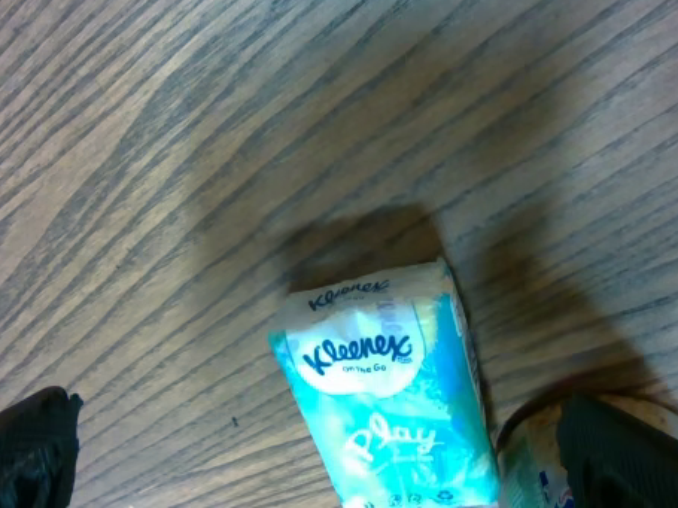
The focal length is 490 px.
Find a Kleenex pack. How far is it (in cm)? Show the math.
Location: (371, 338)
Edges: (306, 420), (475, 377)
Apparent span = √((475 - 306)² + (420 - 377)²) = 174 px
True span ≈ 5.0 cm
Distance from the camera = focal length · true span / apparent span = 490 · 5.0 / 174 = 14.1 cm
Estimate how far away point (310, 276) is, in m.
0.154
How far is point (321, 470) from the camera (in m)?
0.186
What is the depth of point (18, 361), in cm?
19.0
